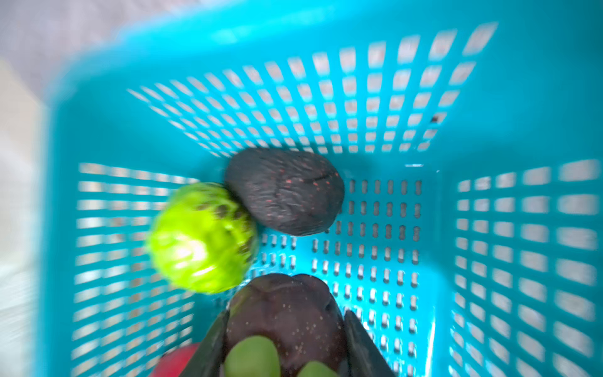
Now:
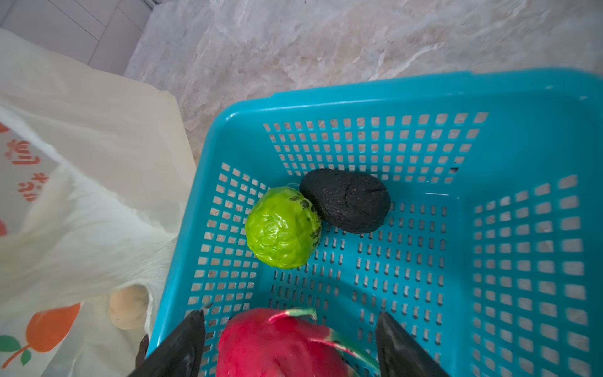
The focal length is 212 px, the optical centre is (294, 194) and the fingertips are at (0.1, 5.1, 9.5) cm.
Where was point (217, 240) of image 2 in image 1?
[108, 277]
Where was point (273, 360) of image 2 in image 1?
out of view
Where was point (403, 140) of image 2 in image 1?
[350, 95]
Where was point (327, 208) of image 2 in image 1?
[255, 210]
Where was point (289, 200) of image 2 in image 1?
[195, 211]
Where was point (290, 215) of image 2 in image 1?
[199, 234]
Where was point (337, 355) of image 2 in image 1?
out of view
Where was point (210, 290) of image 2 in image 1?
[116, 340]
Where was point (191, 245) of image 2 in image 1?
[53, 302]
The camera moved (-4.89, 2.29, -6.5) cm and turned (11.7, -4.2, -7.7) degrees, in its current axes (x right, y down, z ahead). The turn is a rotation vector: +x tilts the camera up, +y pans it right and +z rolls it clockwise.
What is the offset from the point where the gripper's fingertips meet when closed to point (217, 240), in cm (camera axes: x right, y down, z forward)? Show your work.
Match in image 1: (108, 277)
Lens distortion: small
Without the rotation = (108, 277) rotated by (-11.7, 4.2, 7.7) degrees = (106, 298)
Parallax in x = 106 − 217 = -111 px
Pixels from centre = 106 − 294 = -188 px
Depth = (focal length × move right − pixels from centre × move ahead) ÷ parallax = (212 × (-4.89) − (-188) × (-6.5)) ÷ (-111) = (-1036.68 − 1222) ÷ (-111) = -2258.68 ÷ (-111) = 20.3 cm
Right of the camera ≈ -7.5 cm
Down from the camera ≈ 4.2 cm
Offset = (right, down, depth) − fingertips = (-7.5, 4.2, 20.3) − (0.1, 5.1, 9.5) = (-7.6, -0.9, 10.8) cm
Between the fingers? no
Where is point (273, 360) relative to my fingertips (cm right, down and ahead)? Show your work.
Match in image 1: out of view, so can't triangulate
Depth by eye ≈ 14.9 cm
Right of the camera ≈ -1.5 cm
Down from the camera ≈ 10.9 cm
Offset = (right, down, depth) − fingertips = (-1.5, 10.9, 14.9) − (0.1, 5.1, 9.5) = (-1.6, 5.8, 5.4) cm
Between the fingers? no
